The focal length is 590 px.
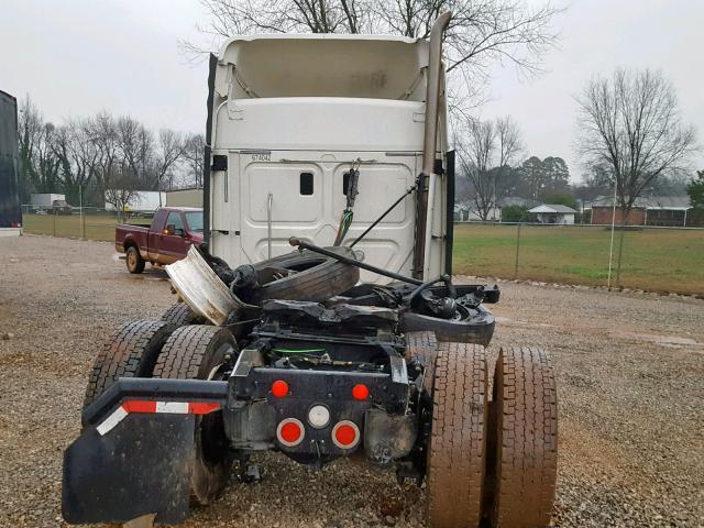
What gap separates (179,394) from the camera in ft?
7.89

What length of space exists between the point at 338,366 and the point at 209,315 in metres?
0.87

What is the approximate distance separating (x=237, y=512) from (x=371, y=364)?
41.6 inches

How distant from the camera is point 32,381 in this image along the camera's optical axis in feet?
18.3

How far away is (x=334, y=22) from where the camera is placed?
17.1 meters

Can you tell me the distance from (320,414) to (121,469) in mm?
831

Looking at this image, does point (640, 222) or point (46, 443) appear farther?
point (640, 222)

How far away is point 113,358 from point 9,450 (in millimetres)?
1566

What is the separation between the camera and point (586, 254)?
22.3m

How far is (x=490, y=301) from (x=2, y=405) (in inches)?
161

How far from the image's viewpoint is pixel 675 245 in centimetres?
2359

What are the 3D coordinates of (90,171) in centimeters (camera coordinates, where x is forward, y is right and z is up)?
(7775, -3430, 1220)

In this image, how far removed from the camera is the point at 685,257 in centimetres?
2031

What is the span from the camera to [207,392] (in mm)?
2439

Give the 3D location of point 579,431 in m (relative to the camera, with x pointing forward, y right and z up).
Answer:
(4.63, 1.78, -1.31)

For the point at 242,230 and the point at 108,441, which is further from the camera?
the point at 242,230

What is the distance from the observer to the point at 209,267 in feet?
11.7

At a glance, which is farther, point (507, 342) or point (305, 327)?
point (507, 342)

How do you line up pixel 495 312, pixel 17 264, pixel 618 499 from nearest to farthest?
pixel 618 499 < pixel 495 312 < pixel 17 264

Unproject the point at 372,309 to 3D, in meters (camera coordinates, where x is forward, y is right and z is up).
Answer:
(3.60, 0.12, -0.28)

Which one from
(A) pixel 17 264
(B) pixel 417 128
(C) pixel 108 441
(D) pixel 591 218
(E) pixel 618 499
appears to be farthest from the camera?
(D) pixel 591 218

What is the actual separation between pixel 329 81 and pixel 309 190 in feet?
4.69

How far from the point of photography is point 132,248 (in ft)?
50.5
